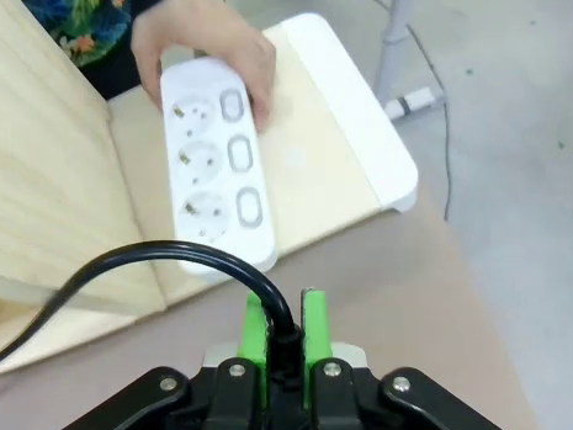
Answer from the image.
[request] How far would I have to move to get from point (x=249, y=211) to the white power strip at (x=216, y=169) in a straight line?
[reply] It comes to 43 mm.
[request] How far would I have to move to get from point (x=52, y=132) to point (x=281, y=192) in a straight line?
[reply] It comes to 180 mm.
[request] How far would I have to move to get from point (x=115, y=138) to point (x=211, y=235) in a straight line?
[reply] It comes to 143 mm.
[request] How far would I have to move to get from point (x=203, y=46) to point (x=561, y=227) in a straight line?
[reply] It comes to 1345 mm.
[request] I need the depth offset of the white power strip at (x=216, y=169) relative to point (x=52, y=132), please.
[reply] It's 96 mm deeper.
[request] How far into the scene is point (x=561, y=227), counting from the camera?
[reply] I'd estimate 1257 mm.
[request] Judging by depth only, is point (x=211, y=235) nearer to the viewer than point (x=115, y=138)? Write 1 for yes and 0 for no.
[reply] 1
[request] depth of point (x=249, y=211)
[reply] That's 326 mm.
